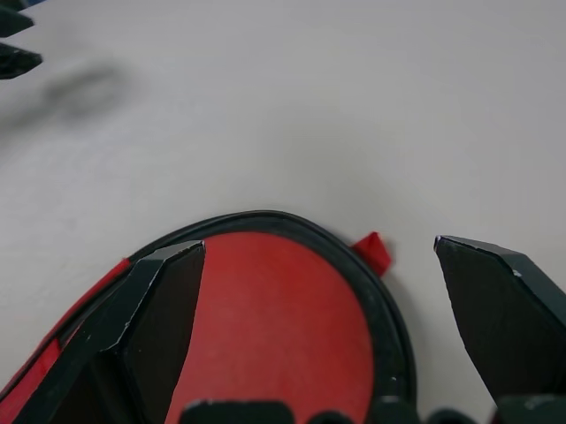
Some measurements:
How much distance separates the camera from pixel (x=409, y=346)? Answer in a sentence. -> Measured from the camera, pixel (x=409, y=346) is 16.5 centimeters away.
whether pixel (x=86, y=139) is farther from the viewer than pixel (x=157, y=286) -> Yes
Can you tell how far pixel (x=66, y=190) is from the camera? Answer in a sentence. -> Seen from the camera, pixel (x=66, y=190) lies at a depth of 27.3 centimeters.
